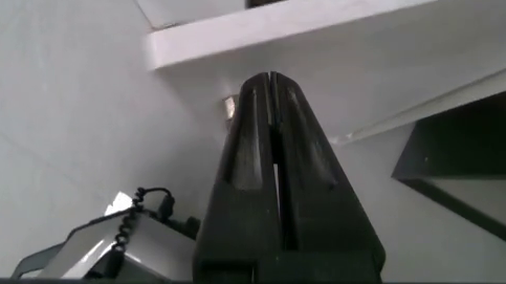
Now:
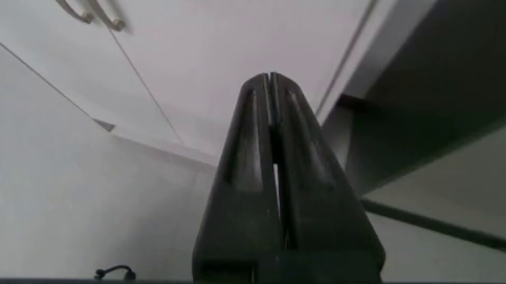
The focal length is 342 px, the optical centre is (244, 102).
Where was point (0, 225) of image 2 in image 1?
[41, 113]
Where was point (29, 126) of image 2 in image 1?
[81, 18]
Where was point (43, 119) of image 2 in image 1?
[96, 14]
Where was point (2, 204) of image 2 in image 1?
[45, 93]
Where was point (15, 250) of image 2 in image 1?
[53, 141]
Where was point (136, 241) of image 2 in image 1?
[172, 162]
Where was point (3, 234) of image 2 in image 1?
[44, 122]
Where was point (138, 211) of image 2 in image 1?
[180, 132]
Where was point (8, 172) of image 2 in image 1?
[55, 62]
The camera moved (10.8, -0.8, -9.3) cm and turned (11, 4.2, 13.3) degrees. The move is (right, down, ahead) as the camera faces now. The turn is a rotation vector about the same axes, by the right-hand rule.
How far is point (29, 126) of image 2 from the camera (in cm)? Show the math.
Same point in image 1: (81, 18)
Lens distortion: small
Corrected for the turn = (81, 18) rotated by (-11, -4.2, -13.3) degrees = (45, 126)
Disparity in x = 45 - 29 = 16 px
Pixels from centre = 45 - 244 = -199 px
Depth = (focal length × move right - pixels from centre × move ahead) / disparity = (342 × 10.8 - (-199) × (-9.3)) / 16 = (3693.6 - 1850.7) / 16 = 1842.9 / 16 = 115.2 cm
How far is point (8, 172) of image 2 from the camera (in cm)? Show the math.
Same point in image 1: (55, 62)
Lens distortion: small
Corrected for the turn = (55, 62) rotated by (-11, -4.2, -13.3) degrees = (23, 177)
Disparity in x = 23 - 8 = 15 px
Pixels from centre = 23 - 244 = -221 px
Depth = (focal length × move right - pixels from centre × move ahead) / disparity = (342 × 10.8 - (-221) × (-9.3)) / 15 = (3693.6 - 2055.3) / 15 = 1638.3 / 15 = 109.2 cm
